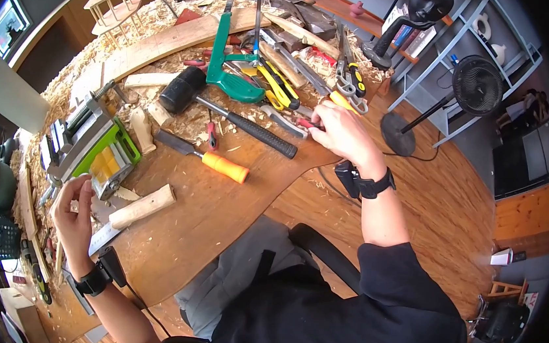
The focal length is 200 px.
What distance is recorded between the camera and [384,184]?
10.81 inches

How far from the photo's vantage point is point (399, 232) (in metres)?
0.284

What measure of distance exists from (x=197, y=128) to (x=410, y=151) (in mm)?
1463

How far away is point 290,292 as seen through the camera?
339mm

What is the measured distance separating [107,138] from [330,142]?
37.8 cm

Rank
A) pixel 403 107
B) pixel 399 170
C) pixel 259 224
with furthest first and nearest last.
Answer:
1. pixel 403 107
2. pixel 399 170
3. pixel 259 224

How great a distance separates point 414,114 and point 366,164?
5.572 ft

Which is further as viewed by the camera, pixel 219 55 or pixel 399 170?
pixel 399 170

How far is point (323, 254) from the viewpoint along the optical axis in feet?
1.456

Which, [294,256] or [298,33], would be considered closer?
[298,33]

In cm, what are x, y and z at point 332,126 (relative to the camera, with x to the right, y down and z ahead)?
(9.0, -7.0, 29.9)

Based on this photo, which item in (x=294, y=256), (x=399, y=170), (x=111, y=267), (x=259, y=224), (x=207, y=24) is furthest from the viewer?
(x=399, y=170)

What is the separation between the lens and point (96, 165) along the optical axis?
0.814 feet

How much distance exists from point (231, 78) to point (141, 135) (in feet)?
0.636

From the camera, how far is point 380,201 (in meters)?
0.287

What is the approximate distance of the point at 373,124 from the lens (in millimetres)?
1280

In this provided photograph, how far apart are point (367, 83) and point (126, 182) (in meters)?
0.585

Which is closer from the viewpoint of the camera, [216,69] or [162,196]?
[162,196]

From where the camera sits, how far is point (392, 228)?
0.286 meters

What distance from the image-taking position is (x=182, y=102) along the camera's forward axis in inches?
12.53

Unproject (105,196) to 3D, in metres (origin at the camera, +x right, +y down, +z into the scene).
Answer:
(-0.284, 0.042, 0.251)

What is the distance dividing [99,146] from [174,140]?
14.5cm

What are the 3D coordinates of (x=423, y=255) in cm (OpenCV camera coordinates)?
(106.7, 58.5, 104.8)
